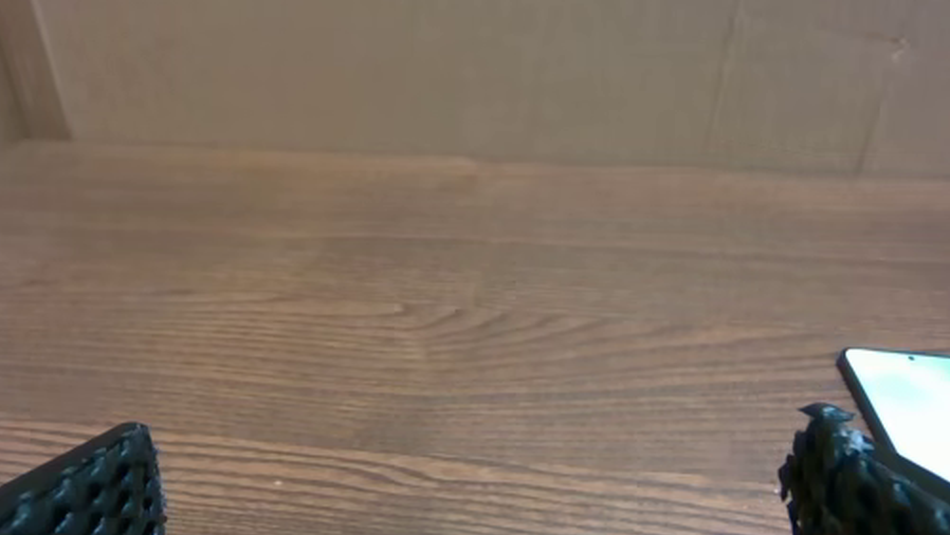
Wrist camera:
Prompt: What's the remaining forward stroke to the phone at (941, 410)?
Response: Around 171 mm to go.

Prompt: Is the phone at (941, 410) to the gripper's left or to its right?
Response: Right, no doubt.

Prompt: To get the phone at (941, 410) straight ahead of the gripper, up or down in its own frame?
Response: The gripper should go down.

